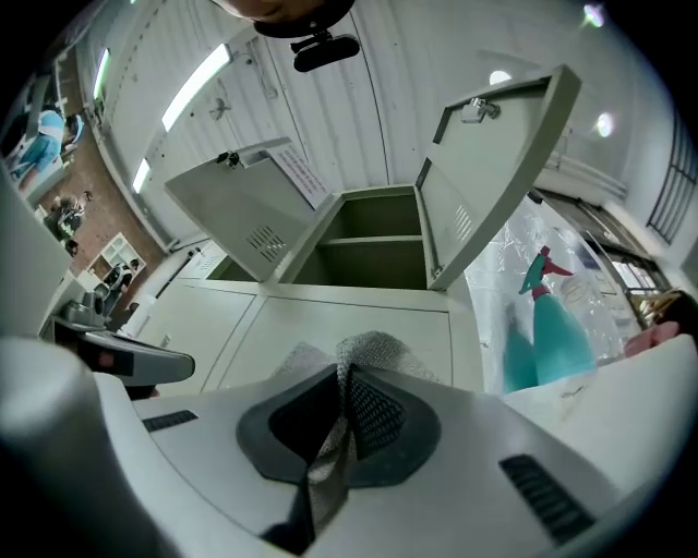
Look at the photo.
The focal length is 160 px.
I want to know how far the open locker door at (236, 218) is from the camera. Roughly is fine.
~0.26 m
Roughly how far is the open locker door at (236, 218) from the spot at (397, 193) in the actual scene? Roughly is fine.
~0.46 m
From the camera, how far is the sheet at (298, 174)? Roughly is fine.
~0.42 m
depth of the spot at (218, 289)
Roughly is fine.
~0.31 m
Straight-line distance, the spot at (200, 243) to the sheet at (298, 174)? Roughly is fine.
~3.60 m
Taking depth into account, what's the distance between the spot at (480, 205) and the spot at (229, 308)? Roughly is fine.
~0.38 m
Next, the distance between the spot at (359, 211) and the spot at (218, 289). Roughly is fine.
~0.49 m
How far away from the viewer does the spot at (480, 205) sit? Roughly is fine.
~0.13 m
